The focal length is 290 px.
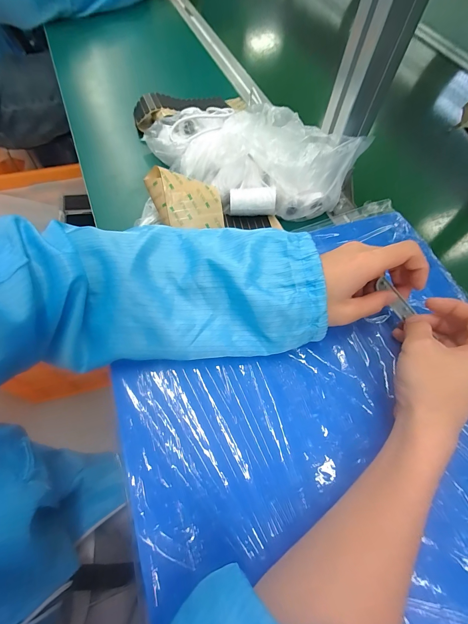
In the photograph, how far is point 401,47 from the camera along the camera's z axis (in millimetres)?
316

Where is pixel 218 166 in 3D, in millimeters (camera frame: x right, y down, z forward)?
(-22, -174, 383)

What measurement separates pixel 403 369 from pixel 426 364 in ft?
0.05

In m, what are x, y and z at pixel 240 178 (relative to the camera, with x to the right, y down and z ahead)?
(0.005, -0.157, 0.378)

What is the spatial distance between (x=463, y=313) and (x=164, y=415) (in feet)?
0.94

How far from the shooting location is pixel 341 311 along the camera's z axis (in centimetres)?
28.2

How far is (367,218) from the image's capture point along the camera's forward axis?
16.03 inches

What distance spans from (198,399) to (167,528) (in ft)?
0.35

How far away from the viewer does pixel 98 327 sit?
27.2 cm

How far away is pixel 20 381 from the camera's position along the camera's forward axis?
0.85m

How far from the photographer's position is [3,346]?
21.1cm

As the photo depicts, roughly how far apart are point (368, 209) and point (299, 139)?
0.13m

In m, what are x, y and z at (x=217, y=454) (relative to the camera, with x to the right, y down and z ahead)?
(-0.016, 0.131, 0.244)

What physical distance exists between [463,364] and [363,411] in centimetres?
8.5

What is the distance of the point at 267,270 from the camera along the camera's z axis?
288 mm

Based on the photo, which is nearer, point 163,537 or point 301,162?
point 163,537

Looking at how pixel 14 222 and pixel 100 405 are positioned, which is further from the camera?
pixel 100 405

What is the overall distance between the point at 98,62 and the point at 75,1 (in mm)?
100

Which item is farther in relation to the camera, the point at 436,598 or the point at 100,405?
the point at 100,405

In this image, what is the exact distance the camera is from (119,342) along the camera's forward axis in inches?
10.39

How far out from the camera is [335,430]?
0.26 m

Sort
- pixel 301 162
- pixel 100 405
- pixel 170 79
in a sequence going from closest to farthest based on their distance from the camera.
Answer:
pixel 301 162
pixel 170 79
pixel 100 405

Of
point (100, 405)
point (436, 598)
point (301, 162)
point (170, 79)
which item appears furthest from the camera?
point (100, 405)
